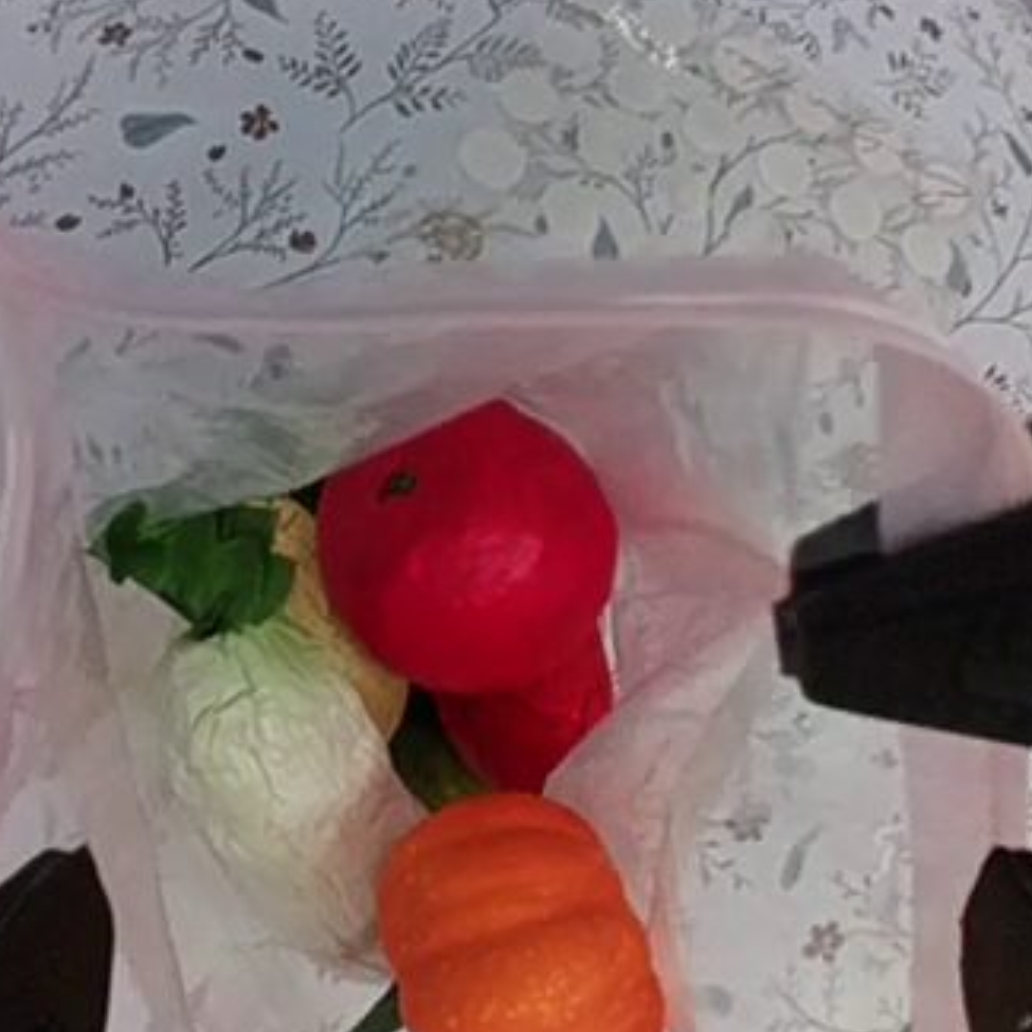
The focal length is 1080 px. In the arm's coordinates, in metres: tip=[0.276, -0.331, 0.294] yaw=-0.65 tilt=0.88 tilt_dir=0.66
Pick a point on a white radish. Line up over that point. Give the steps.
White radish: at (274, 757)
Spot straight below the gripper: (337, 851)
Gap right in the picture ≈ -0.016 m
Gap up in the picture ≈ 0.021 m
Picture right, in the arm's axes = (cos(yaw), sin(yaw)) = (cos(-0.65), sin(-0.65)) = (0.796, -0.605)
Picture up, in the arm's axes = (-sin(yaw), cos(yaw)) = (0.605, 0.796)
Move = gap right × picture right + gap up × picture up = -0.016 × (0.796, -0.605) + 0.021 × (0.605, 0.796) = (0.000, 0.026) m
New position = tip + move = (0.276, -0.331) + (0.000, 0.026) = (0.276, -0.305) m
Distance to move = √(0.000² + 0.026²) = 0.026 m
Lined up already (within 0.02 m)? 0.026 ≥ 0.02, so no
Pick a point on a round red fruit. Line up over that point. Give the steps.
Round red fruit: at (465, 547)
Spot straight below the gripper: (337, 851)
Gap right in the picture ≈ 0.024 m
Gap up in the picture ≈ 0.071 m
Picture right, in the arm's axes = (cos(yaw), sin(yaw)) = (cos(-0.65), sin(-0.65)) = (0.796, -0.605)
Picture up, in the arm's axes = (-sin(yaw), cos(yaw)) = (0.605, 0.796)
Move = gap right × picture right + gap up × picture up = 0.024 × (0.796, -0.605) + 0.071 × (0.605, 0.796) = (0.062, 0.042) m
New position = tip + move = (0.276, -0.331) + (0.062, 0.042) = (0.338, -0.289) m
Distance to move = √(0.062² + 0.042²) = 0.075 m
Lined up already (within 0.02 m)? 0.075 ≥ 0.02, so no
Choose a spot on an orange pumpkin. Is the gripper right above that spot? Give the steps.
Orange pumpkin: at (519, 970)
Spot straight below the gripper: (337, 851)
Gap right in the picture ≈ 0.031 m
Gap up in the picture ≈ -0.022 m
Picture right, in the arm's axes = (cos(yaw), sin(yaw)) = (cos(-0.65), sin(-0.65)) = (0.796, -0.605)
Picture up, in the arm's axes = (-sin(yaw), cos(yaw)) = (0.605, 0.796)
Move = gap right × picture right + gap up × picture up = 0.031 × (0.796, -0.605) + (-0.022) × (0.605, 0.796) = (0.011, -0.036) m
New position = tip + move = (0.276, -0.331) + (0.011, -0.036) = (0.287, -0.367) m
Distance to move = √(0.011² + (-0.036)²) = 0.038 m
Lined up (within 0.02 m)? 0.038 ≥ 0.02, so no
